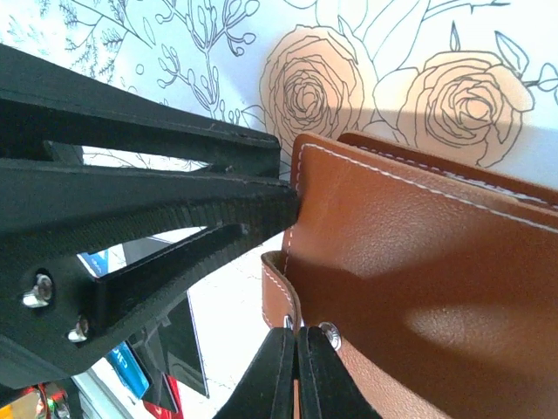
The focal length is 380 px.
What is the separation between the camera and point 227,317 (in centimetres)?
16.5

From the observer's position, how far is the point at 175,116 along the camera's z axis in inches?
3.90

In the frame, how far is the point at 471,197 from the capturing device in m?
0.068

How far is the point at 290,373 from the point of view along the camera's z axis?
7.0 centimetres

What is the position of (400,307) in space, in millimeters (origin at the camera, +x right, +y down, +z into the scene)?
(27, 22, 83)

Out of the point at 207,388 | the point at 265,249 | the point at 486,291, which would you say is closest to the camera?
the point at 486,291

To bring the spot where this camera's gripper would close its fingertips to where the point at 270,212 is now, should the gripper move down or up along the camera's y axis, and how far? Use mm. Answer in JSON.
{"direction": "up", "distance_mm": 34}

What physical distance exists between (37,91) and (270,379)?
0.081 m

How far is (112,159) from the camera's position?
195mm

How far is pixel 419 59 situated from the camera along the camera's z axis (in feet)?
0.274

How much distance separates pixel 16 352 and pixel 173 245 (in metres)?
0.043

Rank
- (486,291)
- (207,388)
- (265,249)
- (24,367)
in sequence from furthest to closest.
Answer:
(207,388) → (265,249) → (24,367) → (486,291)

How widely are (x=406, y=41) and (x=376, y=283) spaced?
56 millimetres

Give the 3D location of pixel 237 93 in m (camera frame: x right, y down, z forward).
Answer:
(-0.014, -0.038, 0.125)

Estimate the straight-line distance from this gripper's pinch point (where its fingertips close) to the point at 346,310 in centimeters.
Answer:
1.5

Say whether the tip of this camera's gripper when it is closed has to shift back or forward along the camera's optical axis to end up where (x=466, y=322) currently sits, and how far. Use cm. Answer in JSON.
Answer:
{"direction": "back", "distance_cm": 2.2}

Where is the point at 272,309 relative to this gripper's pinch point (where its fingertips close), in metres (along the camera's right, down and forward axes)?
(-0.008, -0.006, 0.015)

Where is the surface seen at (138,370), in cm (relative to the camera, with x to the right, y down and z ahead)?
(-9.2, 10.5, 24.5)

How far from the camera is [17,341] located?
0.082 metres

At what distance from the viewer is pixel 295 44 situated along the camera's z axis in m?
0.104

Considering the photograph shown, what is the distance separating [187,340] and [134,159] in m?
0.094

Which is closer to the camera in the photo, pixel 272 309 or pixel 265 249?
pixel 272 309

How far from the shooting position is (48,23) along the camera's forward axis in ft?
0.663

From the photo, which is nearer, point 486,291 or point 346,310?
point 486,291

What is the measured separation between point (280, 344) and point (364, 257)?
2.8 centimetres

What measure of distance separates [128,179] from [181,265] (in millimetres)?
33
